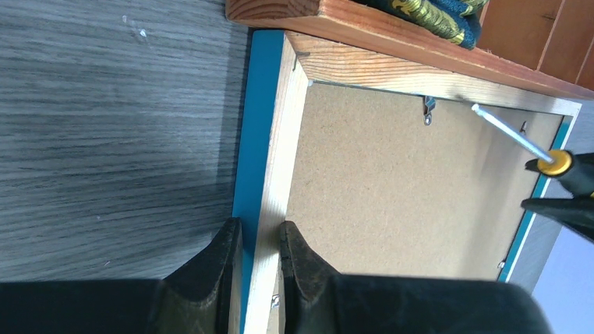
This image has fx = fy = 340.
How far does the hand need to go straight ahead to be even with the screwdriver at (558, 164)?
1) 1.5 inches
2) 2.9 inches
2) 2.9 inches

For the next grasp on the screwdriver at (558, 164), shift left or shift right?
1) left
2) right
2) right

